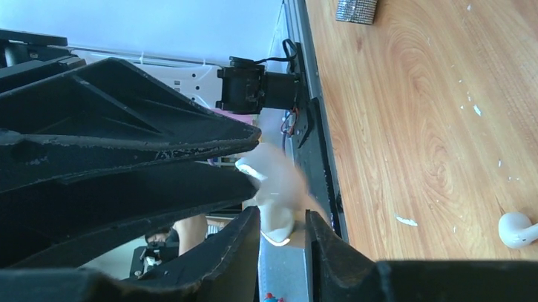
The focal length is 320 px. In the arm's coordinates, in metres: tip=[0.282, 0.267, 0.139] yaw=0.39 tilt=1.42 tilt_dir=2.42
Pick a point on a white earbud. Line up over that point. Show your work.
White earbud: pixel (519, 233)
Where the gripper would land: (287, 214)
Gap right in the image ≈ 0.027 m
Gap up in the image ≈ -0.009 m
Image right, in the arm's axes = (cos(yaw), sin(yaw)) = (cos(0.39), sin(0.39)) = (0.925, 0.380)
Image up, in the arm's axes = (-sin(yaw), cos(yaw)) = (-0.380, 0.925)
Move = gap right × image right + gap up × image up = 0.027 × (0.925, 0.380) + (-0.009) × (-0.380, 0.925) = (0.028, 0.002) m
Goal = tip + move = (0.282, 0.267) + (0.028, 0.002) = (0.310, 0.269) m
Distance to move = √(0.028² + 0.002²) = 0.028 m
Lined up to begin with (within 0.02 m)? 0.028 ≥ 0.02, so no
